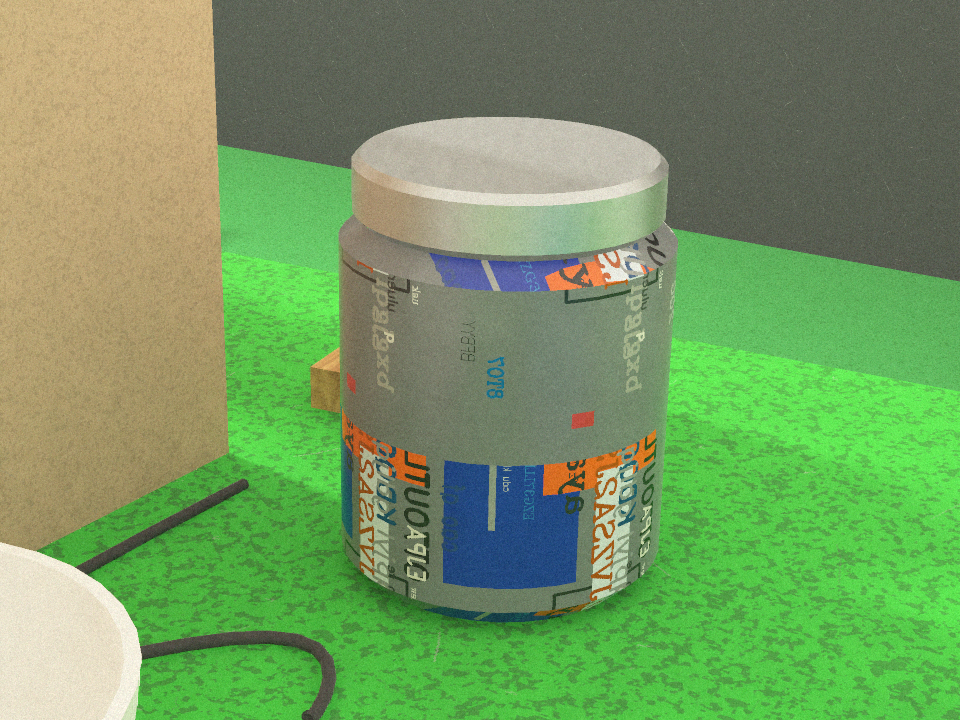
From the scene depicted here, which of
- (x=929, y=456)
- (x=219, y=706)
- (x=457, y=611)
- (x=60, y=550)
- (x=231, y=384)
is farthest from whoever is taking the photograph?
(x=231, y=384)

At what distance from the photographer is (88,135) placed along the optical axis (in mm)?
416

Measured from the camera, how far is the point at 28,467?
424 mm

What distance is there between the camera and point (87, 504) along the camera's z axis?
0.445 meters

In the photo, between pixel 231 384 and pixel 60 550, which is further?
pixel 231 384

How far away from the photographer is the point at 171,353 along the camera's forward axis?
45.9 centimetres

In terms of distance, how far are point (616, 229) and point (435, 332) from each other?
0.045 metres

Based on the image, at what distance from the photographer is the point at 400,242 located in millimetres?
377

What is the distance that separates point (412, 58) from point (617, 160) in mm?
3607

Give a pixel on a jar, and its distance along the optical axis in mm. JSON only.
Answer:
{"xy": [504, 364], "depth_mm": 374}

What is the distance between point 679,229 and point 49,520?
10.973 feet

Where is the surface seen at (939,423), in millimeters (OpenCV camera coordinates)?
(138, 19, 518)

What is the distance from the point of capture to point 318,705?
0.365 meters

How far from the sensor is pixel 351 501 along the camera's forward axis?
0.412m

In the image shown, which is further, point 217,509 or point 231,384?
point 231,384

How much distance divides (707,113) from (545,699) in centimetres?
331.3

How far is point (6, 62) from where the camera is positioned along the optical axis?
39.0 cm

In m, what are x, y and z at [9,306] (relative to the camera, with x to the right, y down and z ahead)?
(-0.111, -0.013, 0.407)
